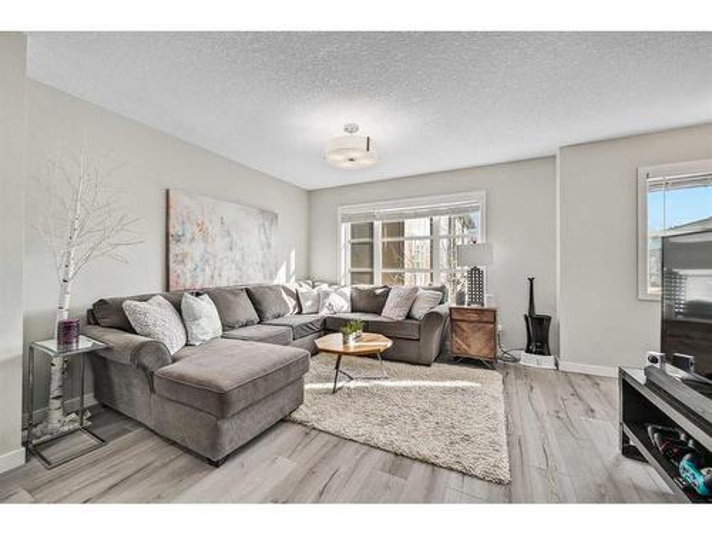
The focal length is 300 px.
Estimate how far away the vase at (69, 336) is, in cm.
185.7
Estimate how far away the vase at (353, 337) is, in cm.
277.3
